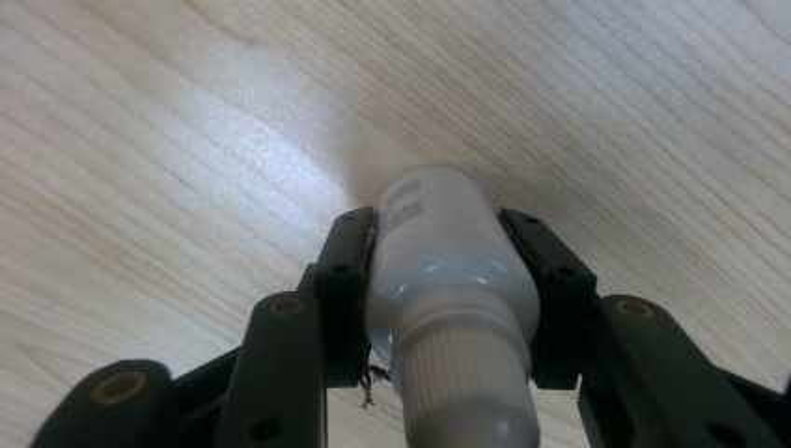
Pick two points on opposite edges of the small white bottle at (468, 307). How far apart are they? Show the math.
Actual size ≈ 3.1 cm
Edges: (366, 307), (538, 307)
Apparent size = 538 - 366 = 172 px
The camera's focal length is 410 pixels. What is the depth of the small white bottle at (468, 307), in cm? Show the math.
Depth = focal length · actual size / apparent size = 410 · 3.1 / 172 = 7.4 cm
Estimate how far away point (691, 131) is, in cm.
10.6
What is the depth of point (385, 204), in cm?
9.7
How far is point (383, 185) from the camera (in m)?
0.113
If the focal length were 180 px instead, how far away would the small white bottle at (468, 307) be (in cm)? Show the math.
Depth = focal length · actual size / apparent size = 180 · 3.1 / 172 = 3.2 cm
